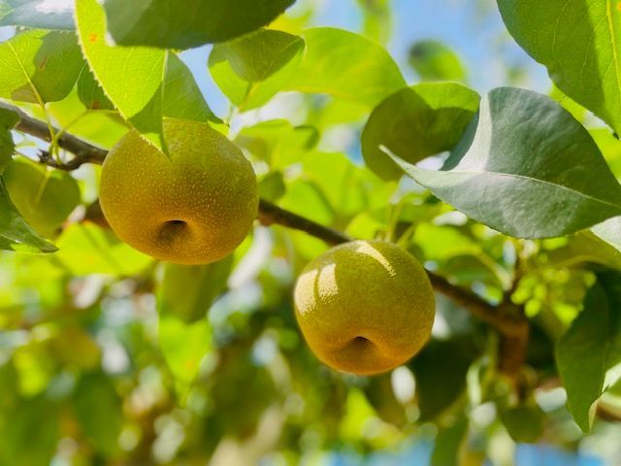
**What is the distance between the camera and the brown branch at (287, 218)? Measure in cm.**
Its depth is about 62.6 cm.

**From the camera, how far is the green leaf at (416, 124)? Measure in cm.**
Approximately 62.4 cm.

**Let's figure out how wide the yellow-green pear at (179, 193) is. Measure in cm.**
Roughly 7.5 cm.

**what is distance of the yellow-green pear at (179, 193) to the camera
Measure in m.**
Maybe 0.507 m.

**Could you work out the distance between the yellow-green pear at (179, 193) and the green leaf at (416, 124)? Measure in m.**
Close to 0.175 m.

